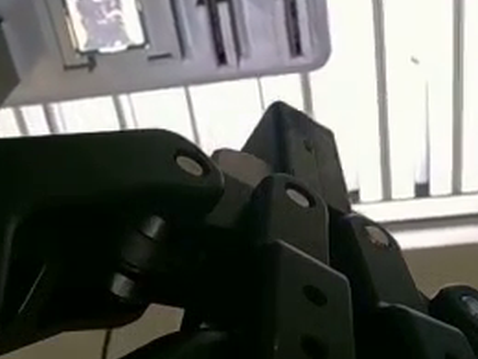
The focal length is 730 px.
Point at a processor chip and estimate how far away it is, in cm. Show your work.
Pixel: (103, 4)
Edge pixels: (69, 23), (139, 8)
Apparent size = sqrt((139 - 69)^2 + (23 - 8)^2) = 72 px
True size: about 3.5 cm
Distance from the camera = focal length * true size / apparent size = 730 * 3.5 / 72 = 35.5 cm
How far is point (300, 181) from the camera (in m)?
0.118
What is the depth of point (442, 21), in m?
0.363
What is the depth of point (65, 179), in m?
0.093
